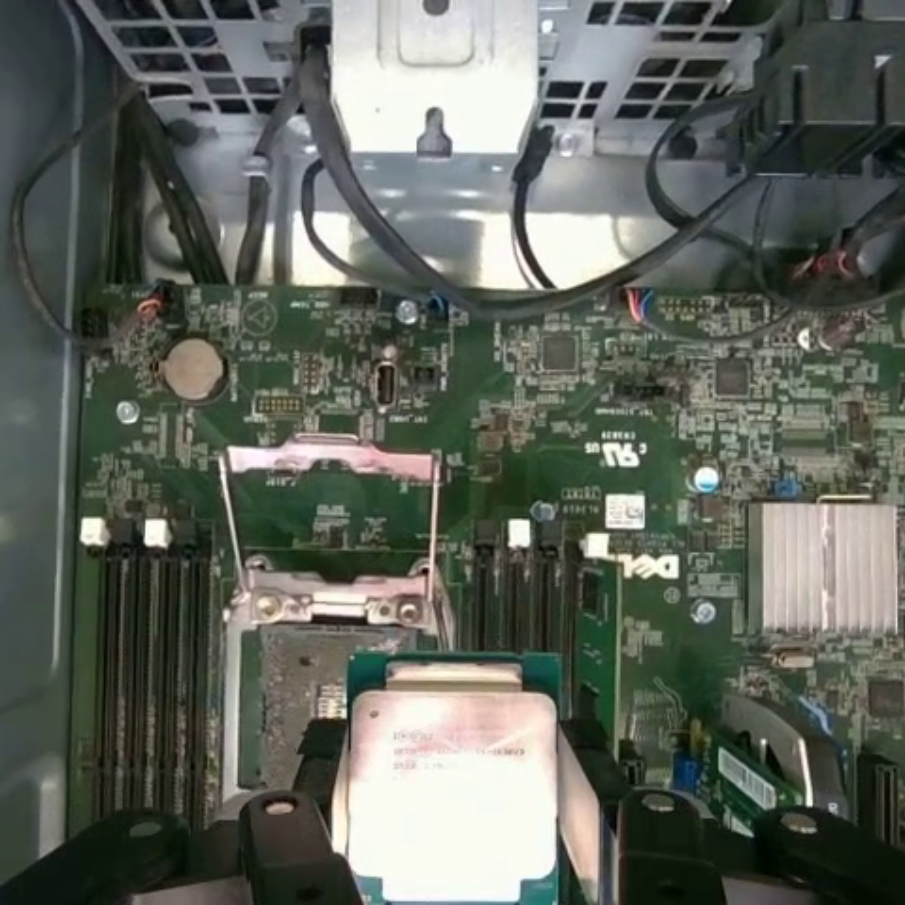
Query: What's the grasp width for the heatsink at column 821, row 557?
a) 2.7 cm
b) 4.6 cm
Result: b
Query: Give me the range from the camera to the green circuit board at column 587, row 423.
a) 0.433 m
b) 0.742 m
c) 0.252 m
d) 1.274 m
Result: c
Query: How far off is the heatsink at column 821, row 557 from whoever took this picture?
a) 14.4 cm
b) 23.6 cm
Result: b
